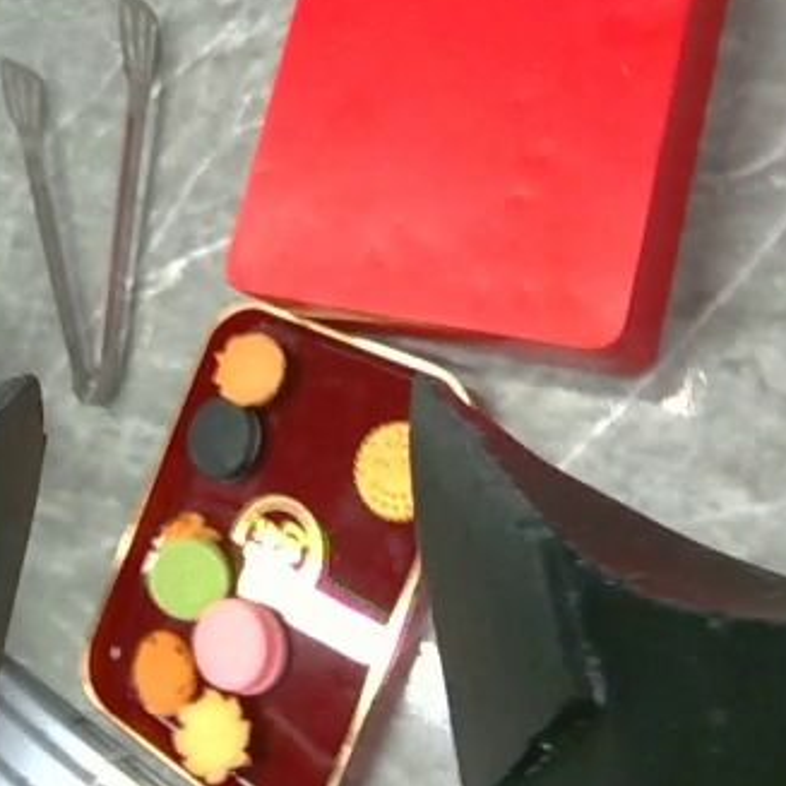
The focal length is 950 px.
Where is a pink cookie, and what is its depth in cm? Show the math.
Position in the image: (239, 638)
Opposite edges: (193, 646), (287, 646)
Size in the image = 287 - 193 = 94 px
Physical size ≈ 5.1 cm
Depth = focal length * physical size / size in the image = 950 * 5.1 / 94 = 51.5 cm
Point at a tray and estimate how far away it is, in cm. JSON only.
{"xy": [313, 556], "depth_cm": 48.6}
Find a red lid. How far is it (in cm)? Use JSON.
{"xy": [472, 169], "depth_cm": 42.0}
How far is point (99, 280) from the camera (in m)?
0.625
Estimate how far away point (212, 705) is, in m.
0.481
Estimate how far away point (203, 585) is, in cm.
50.2
